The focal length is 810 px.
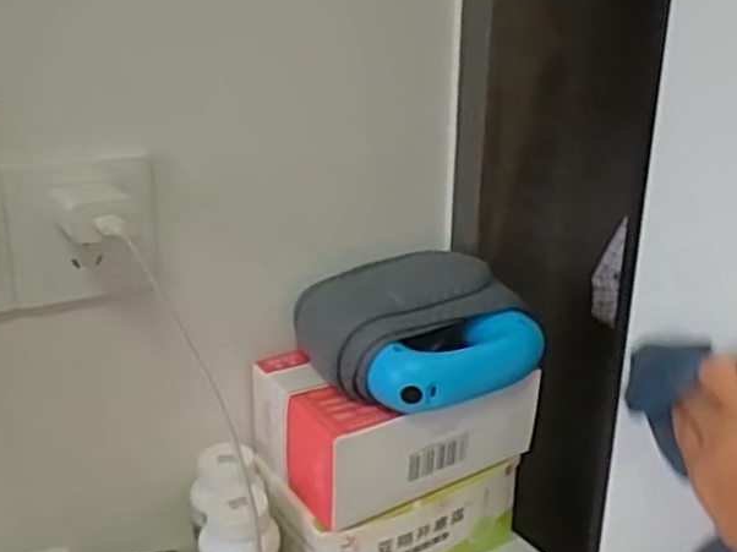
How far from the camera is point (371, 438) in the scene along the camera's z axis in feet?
1.708

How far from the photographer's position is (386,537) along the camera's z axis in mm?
554

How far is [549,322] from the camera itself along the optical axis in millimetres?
705

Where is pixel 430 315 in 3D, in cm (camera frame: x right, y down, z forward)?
(4.1, 2.6, 53.7)

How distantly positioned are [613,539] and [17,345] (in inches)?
16.96

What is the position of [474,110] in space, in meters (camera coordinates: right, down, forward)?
(0.079, -0.124, 0.603)

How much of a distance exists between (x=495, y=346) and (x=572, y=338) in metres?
0.203

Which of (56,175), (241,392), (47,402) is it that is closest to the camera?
(56,175)

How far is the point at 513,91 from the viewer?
60.0 cm

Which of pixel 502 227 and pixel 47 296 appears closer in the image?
pixel 47 296

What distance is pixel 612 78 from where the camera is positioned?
648mm

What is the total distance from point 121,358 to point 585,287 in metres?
0.396

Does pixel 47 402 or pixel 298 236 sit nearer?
pixel 47 402

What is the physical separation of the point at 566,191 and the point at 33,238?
409 millimetres

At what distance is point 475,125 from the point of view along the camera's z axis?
60.5 cm

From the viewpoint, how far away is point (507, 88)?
0.595 m

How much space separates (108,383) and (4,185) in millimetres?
163

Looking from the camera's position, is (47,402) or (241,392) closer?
(47,402)

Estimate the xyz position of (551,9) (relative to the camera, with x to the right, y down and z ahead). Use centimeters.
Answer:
(13.5, -19.7, 59.6)

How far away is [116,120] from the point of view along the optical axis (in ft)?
1.775

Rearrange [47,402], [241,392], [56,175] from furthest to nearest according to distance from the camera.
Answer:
[241,392]
[47,402]
[56,175]

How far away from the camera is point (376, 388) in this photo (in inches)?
20.38

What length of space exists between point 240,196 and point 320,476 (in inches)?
8.57
